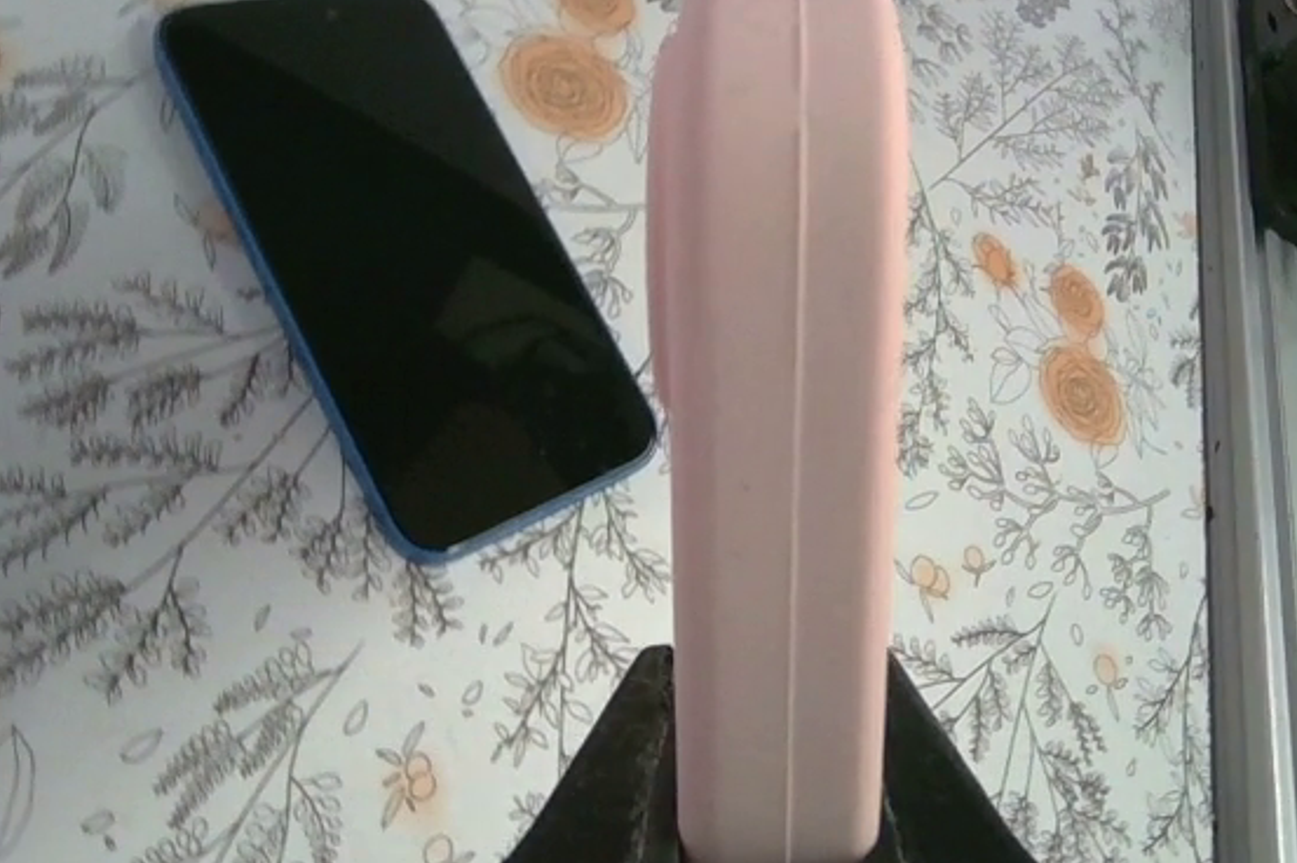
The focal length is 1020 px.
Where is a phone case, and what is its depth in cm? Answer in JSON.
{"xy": [782, 83], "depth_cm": 5.5}
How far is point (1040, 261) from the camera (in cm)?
37.9
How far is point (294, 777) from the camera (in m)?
0.19
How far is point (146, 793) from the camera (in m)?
0.18
